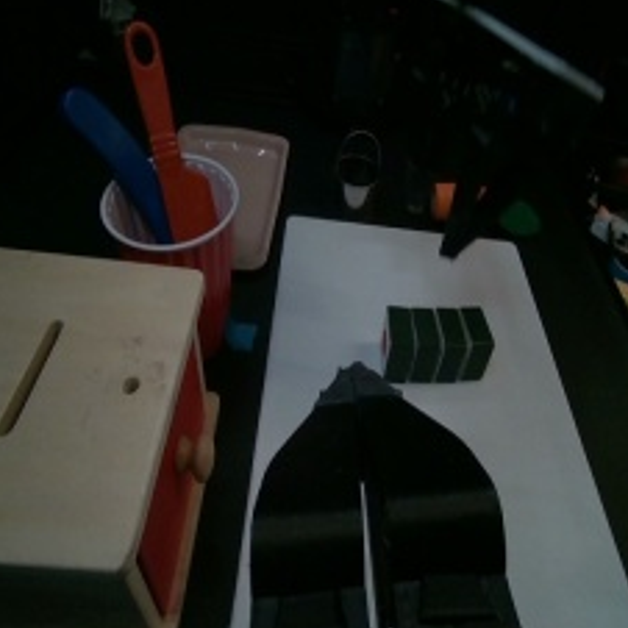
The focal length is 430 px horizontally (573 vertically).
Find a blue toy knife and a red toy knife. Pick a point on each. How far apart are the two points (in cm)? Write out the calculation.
Blue toy knife: at (109, 143), depth ≈ 29.3 cm
Red toy knife: at (148, 101), depth ≈ 31.1 cm
Offset in the image plane ≈ 3.4 cm
Depth offset = 31.1 - 29.3 = 1.8 cm
Straight-line distance = √(offset in the image plane² + depth offset²) = √(3.4² + 1.8²) = 3.8 cm
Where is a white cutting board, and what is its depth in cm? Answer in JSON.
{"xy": [557, 490], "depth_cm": 32.4}
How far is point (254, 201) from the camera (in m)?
0.514
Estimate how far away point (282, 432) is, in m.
0.331
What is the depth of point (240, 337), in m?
0.384
